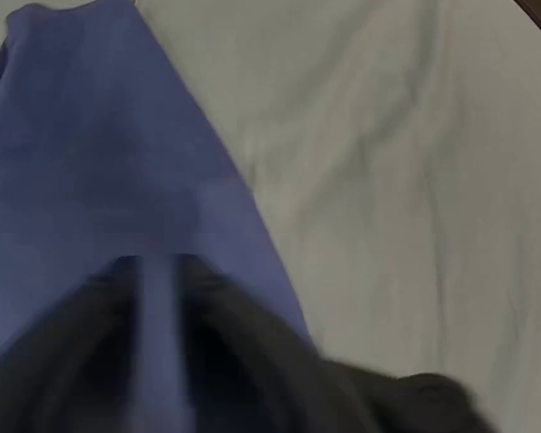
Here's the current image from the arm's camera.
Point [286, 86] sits 23 centimetres from the camera.
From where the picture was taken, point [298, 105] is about 23 centimetres away.
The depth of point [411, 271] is 20 centimetres.
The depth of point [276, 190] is 21 centimetres.
